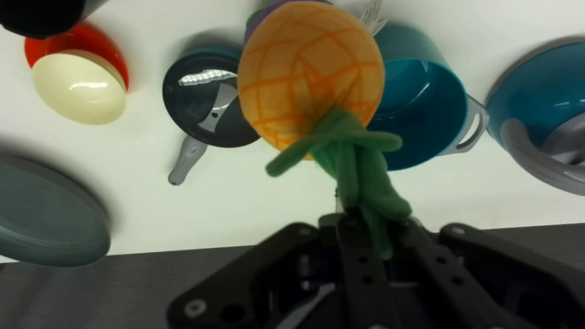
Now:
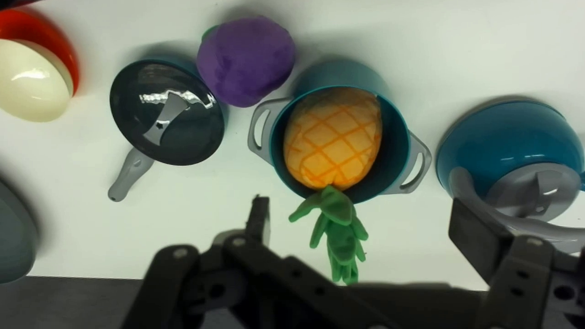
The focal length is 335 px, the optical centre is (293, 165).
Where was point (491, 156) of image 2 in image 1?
[547, 104]
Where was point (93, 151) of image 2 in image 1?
[149, 143]
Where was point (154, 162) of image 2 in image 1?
[208, 147]
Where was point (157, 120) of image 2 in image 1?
[212, 110]
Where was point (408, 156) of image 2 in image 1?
[465, 118]
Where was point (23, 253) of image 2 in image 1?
[99, 237]
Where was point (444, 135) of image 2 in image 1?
[493, 87]
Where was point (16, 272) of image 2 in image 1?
[97, 253]
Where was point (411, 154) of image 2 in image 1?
[468, 116]
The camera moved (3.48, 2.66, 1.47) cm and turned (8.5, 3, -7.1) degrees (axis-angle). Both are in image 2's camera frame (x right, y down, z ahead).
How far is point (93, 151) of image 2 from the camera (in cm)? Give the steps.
Same point in image 1: (149, 143)
Lens distortion: small
Without the rotation = (149, 143) rotated by (-8.5, -3, 7.1) degrees = (129, 174)
Disparity in x = 129 - 93 = 36 px
Pixels from centre = 129 - 293 = -164 px
Depth = (focal length * move right - pixels from centre * move ahead) / disparity = (335 * 3.48 - (-164) * 1.47) / 36 = (1165.8 - (-241.08)) / 36 = 1406.88 / 36 = 39.1 cm
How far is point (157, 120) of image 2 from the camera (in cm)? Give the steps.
Same point in image 1: (212, 110)
Lens distortion: small
Without the rotation = (212, 110) rotated by (-8.5, -3, 7.1) degrees = (199, 149)
Disparity in x = 199 - 157 = 42 px
Pixels from centre = 199 - 293 = -94 px
Depth = (focal length * move right - pixels from centre * move ahead) / disparity = (335 * 3.48 - (-94) * 1.47) / 42 = (1165.8 - (-138.18)) / 42 = 1303.98 / 42 = 31.0 cm
